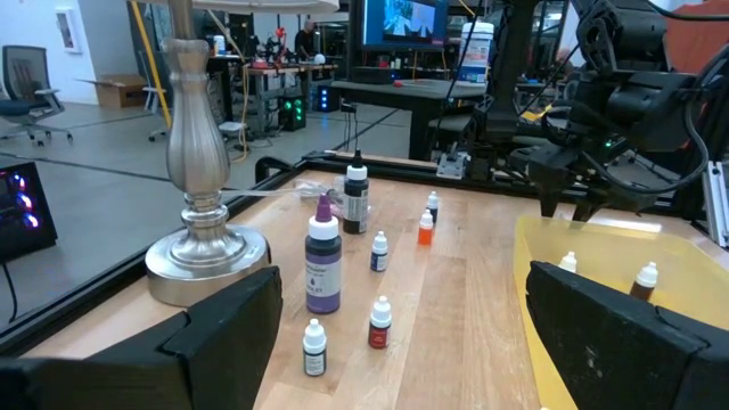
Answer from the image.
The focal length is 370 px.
Prompt: In pixel coordinates with the origin at the top-left and y increasing downward, which has the larger y value: the small bottle at (314, 336) or the purple bottle at (322, 239)?
Response: the small bottle

Prompt: Would a line sliding down from the top of the photo reach the small bottle at (314, 336) before the purple bottle at (322, 239)?
Response: no

